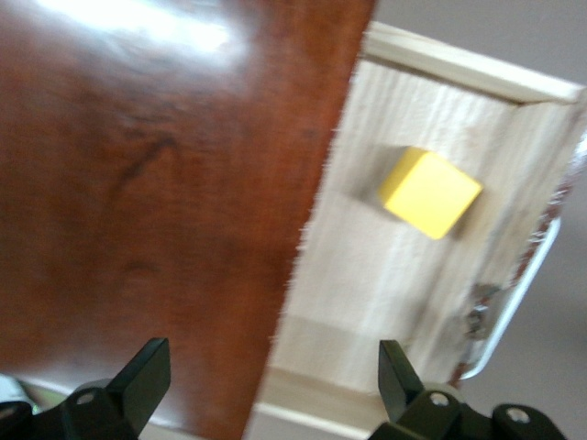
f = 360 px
(1) Let me know the depth of the surface at x=16, y=302. Answer in a sentence.
Solution: Relative to the camera, the surface at x=16, y=302 sits at a depth of 27 cm.
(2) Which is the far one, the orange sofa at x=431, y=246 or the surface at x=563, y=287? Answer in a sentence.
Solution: I can't answer that: there isn't an orange sofa in the photo.
(3) Give a pixel on the block, and its distance along the optical axis in cm.
Solution: x=430, y=192, 25 cm
(4) Give a pixel on the drawer floor, and its distance along the optical axis in cm.
Solution: x=385, y=276, 33 cm
(5) How far back from the surface at x=170, y=172 is the surface at x=571, y=338 along the optical axis? Answer in a sentence.
Solution: Measured from the camera, the surface at x=571, y=338 sits behind the surface at x=170, y=172 by 22 cm.
